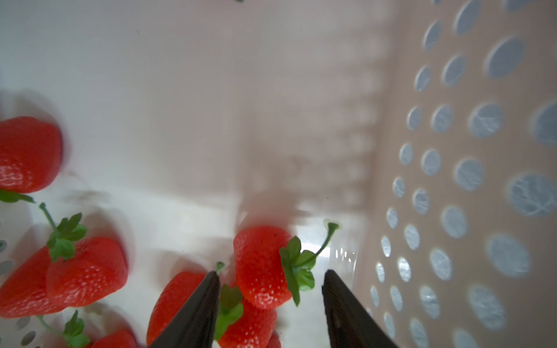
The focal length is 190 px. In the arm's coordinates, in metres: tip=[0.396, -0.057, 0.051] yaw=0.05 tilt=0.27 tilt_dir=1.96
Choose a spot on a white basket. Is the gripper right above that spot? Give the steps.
White basket: pixel (181, 121)
Where the gripper would land: (276, 260)
Error right in the image ≈ -0.057 m
Error up in the image ≈ 0.073 m
Image right, in the arm's axes = (cos(yaw), sin(yaw)) = (cos(0.05), sin(0.05)) = (0.999, 0.050)
Image up, in the arm's axes = (-sin(yaw), cos(yaw)) = (-0.050, 0.999)
Move = error right × image right + error up × image up = -0.057 × (0.999, 0.050) + 0.073 × (-0.050, 0.999) = (-0.061, 0.070) m
New position = tip + move = (0.396, -0.057) + (-0.061, 0.070) = (0.335, 0.013) m
Length of the move = √((-0.061)² + 0.070²) = 0.093 m
Lined up (within 0.02 m)? 0.093 ≥ 0.02, so no
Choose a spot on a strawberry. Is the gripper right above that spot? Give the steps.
Strawberry: pixel (259, 268)
Where the gripper would land: (276, 260)
Error right in the image ≈ -0.010 m
Error up in the image ≈ -0.004 m
Image right, in the arm's axes = (cos(yaw), sin(yaw)) = (cos(0.05), sin(0.05)) = (0.999, 0.050)
Image up, in the arm's axes = (-sin(yaw), cos(yaw)) = (-0.050, 0.999)
Move = error right × image right + error up × image up = -0.010 × (0.999, 0.050) + (-0.004) × (-0.050, 0.999) = (-0.010, -0.004) m
New position = tip + move = (0.396, -0.057) + (-0.010, -0.004) = (0.386, -0.061) m
Length of the move = √((-0.010)² + (-0.004)²) = 0.011 m
Lined up (within 0.02 m)? 0.011 < 0.02, so yes
